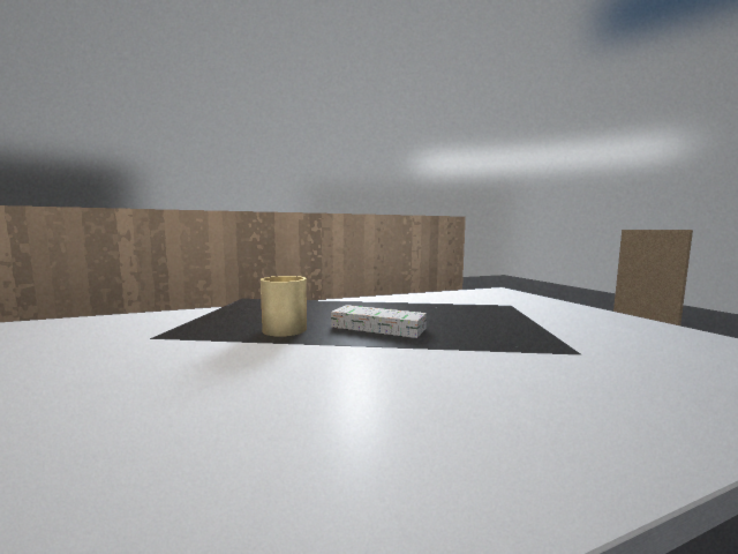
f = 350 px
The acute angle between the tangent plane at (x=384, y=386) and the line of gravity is 90°.
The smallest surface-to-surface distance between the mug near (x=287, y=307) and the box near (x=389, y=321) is 1.8in.
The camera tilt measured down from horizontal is 8°.
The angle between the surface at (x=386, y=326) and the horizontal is 90°.
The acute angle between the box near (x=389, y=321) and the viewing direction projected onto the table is 67°.
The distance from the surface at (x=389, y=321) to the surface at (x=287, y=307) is 6.8in.
